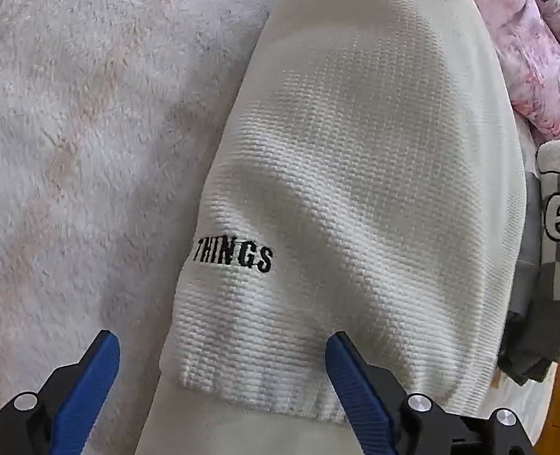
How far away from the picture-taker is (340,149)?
121 millimetres

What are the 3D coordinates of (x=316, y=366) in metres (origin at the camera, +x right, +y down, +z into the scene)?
(0.014, 0.049, 0.110)

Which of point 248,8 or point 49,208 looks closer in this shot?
point 49,208

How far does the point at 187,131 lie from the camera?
154mm

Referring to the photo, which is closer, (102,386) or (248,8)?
(102,386)

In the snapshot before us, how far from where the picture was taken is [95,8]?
0.126 m

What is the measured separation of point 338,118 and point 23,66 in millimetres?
147

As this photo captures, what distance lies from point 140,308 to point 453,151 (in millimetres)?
153

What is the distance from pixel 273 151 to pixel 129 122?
7.4cm

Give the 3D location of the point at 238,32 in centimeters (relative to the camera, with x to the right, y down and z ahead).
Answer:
(-2.0, -11.6, 17.1)

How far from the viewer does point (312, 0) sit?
5.34 inches

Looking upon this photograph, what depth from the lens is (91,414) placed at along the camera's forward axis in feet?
0.226

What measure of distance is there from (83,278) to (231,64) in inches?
5.35

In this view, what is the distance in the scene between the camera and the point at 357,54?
12.3 centimetres

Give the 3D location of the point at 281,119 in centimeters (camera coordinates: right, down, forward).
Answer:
(0.1, -4.1, 12.1)

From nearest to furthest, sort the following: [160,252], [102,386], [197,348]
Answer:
1. [102,386]
2. [197,348]
3. [160,252]

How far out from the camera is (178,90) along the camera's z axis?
150 millimetres

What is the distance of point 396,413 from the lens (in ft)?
0.226

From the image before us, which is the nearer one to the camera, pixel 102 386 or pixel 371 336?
pixel 102 386

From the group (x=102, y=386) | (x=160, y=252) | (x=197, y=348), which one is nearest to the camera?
(x=102, y=386)

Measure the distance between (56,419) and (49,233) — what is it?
93 millimetres

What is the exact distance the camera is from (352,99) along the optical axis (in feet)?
0.405
